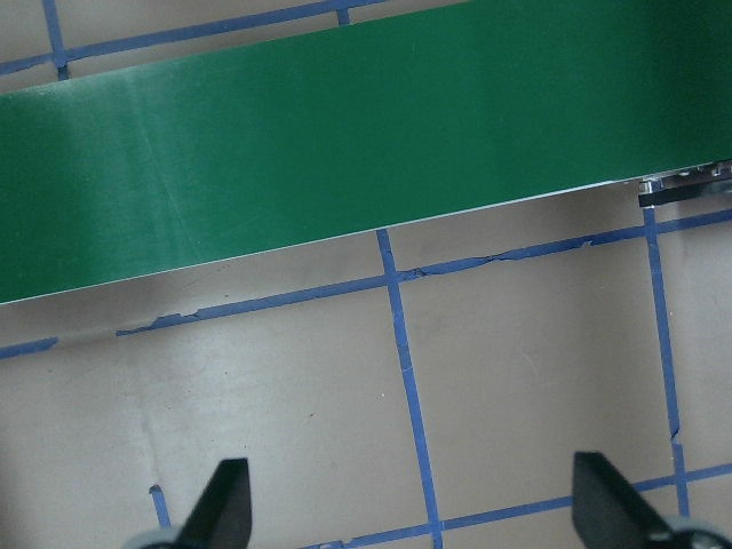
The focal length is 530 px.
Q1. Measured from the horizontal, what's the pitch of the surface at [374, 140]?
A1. 3 degrees

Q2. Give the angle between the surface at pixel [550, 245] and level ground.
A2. 0 degrees

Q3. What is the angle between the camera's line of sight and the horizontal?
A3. 84 degrees

